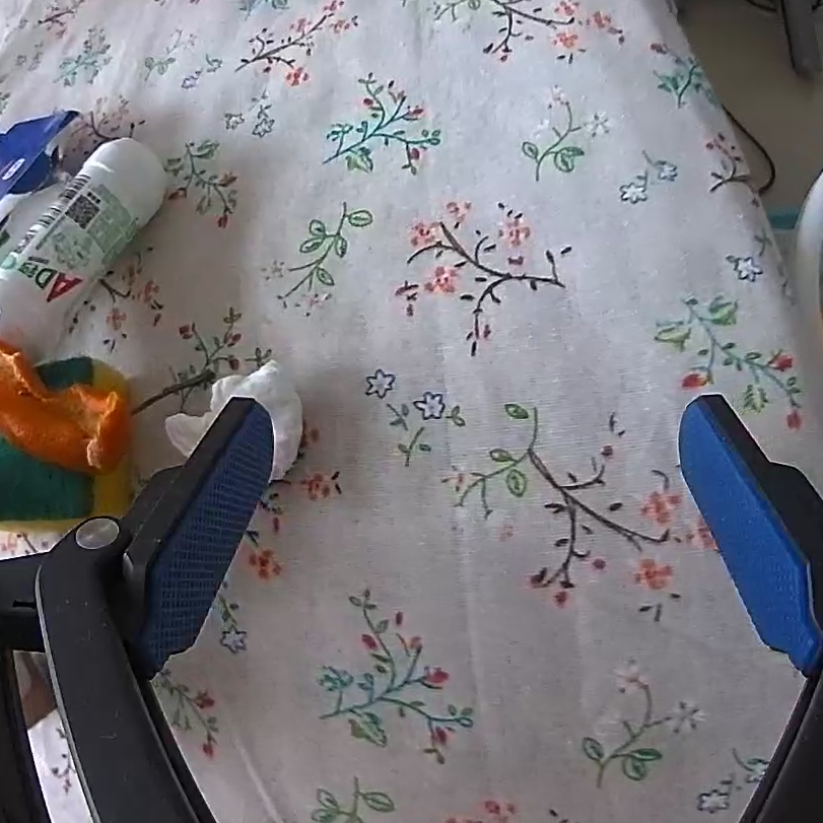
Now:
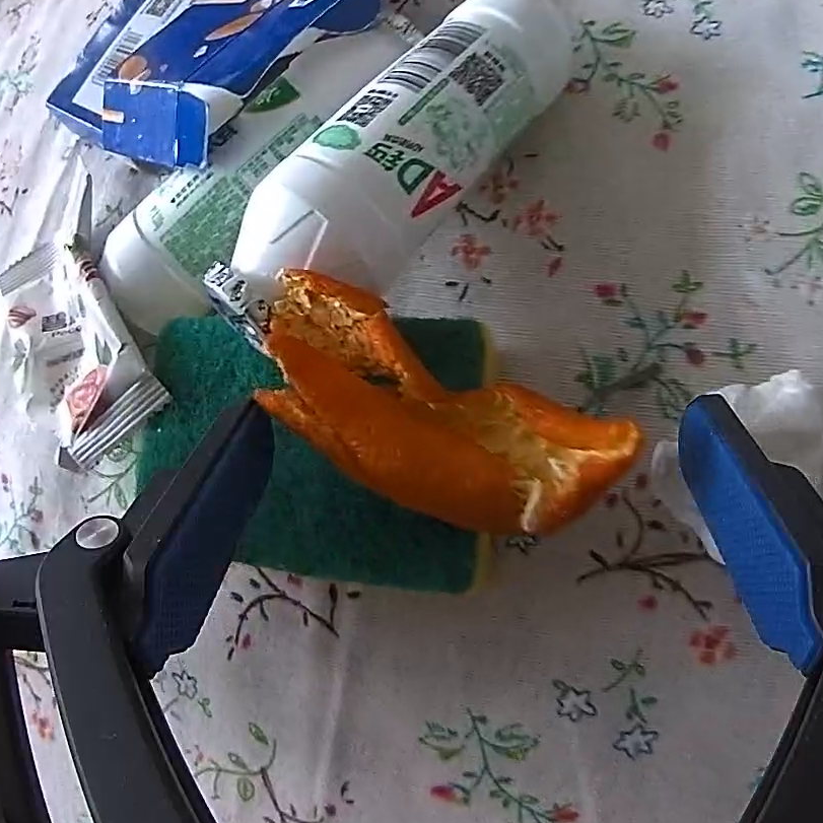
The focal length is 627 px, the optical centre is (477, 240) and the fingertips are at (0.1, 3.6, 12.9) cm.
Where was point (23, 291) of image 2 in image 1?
out of view
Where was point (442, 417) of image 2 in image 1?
[48, 406]
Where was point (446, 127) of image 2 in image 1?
[62, 245]
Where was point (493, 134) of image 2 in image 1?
[97, 243]
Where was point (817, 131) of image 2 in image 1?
[329, 186]
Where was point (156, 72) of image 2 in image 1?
out of view
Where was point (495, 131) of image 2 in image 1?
[98, 241]
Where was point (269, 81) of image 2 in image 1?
out of view
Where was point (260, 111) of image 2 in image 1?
out of view
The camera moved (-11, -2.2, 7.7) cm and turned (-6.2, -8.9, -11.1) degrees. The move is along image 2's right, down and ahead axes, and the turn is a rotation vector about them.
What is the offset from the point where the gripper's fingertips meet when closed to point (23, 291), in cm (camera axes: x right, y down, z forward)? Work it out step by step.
In image 1: out of view, so can't triangulate
Depth ≈ 18.5 cm
Right of the camera ≈ -16.6 cm
Down from the camera ≈ 1.9 cm
From the fingertips = (right, down, depth) - fingertips = (-16.6, 1.9, 18.5) - (0.1, 3.6, 12.9) = (-16.7, -1.7, 5.6) cm
Between the fingers? no
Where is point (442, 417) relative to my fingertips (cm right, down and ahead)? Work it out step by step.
In image 1: (48, 406)
Lens distortion: too large to triangulate
Depth ≈ 10.6 cm
Right of the camera = (x - centre x) * depth / focal length = (442 - 477) * 10.6 / 627 = -0.6 cm
Down from the camera = (y - centre y) * depth / focal length = (417 - 240) * 10.6 / 627 = 3.0 cm
From the fingertips = (right, down, depth) - fingertips = (-0.6, 3.0, 10.6) - (0.1, 3.6, 12.9) = (-0.7, -0.6, -2.3) cm
Between the fingers? maybe
